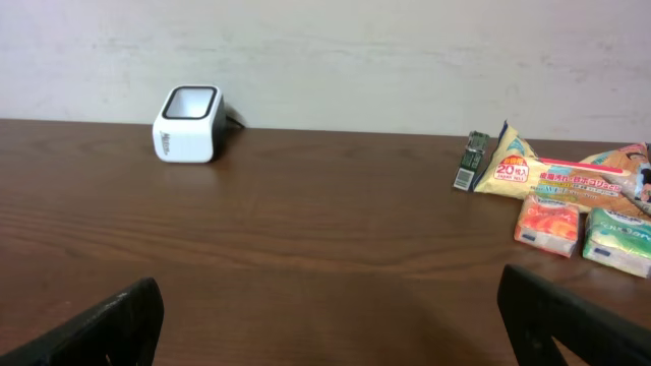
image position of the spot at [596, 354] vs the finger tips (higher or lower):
lower
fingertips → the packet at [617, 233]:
38.2 cm
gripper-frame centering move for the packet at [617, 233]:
29.8 cm to the right, 11.4 cm down
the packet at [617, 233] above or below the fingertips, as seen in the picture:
above
